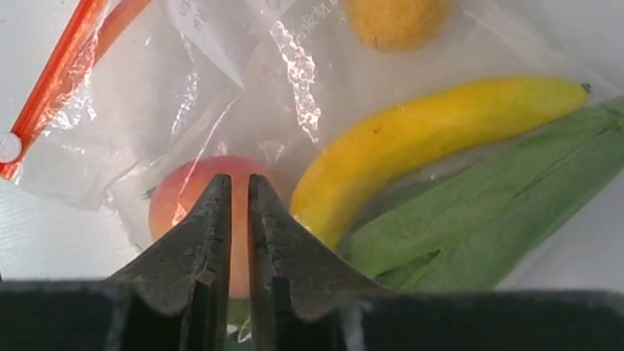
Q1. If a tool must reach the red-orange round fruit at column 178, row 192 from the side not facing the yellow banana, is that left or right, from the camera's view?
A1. Left

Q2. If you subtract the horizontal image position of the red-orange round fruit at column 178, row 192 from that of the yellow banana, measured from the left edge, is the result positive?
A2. Yes

